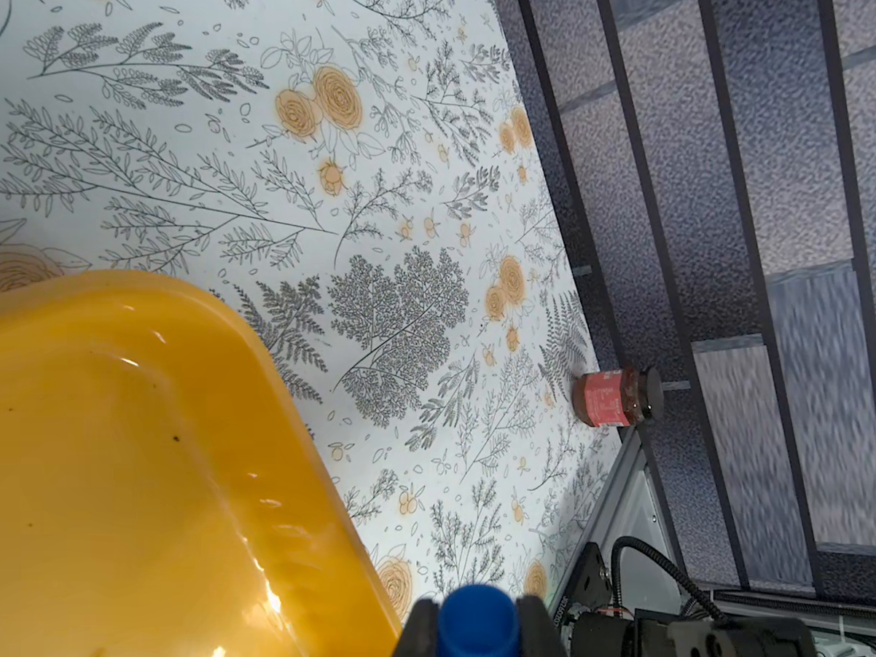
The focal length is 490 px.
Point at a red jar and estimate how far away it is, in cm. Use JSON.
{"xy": [616, 398], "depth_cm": 50.7}
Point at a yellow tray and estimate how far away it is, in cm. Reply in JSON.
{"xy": [72, 585], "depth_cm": 18.5}
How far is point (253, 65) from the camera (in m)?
0.279
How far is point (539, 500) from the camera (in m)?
0.463
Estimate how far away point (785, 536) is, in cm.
65.2
